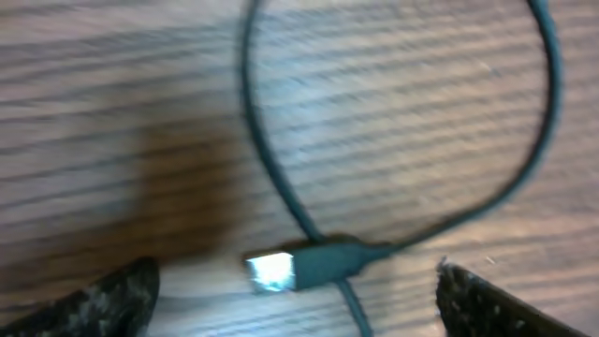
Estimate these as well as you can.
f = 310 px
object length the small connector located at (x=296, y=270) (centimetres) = 5
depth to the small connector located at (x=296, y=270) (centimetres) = 11
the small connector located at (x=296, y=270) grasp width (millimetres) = 15
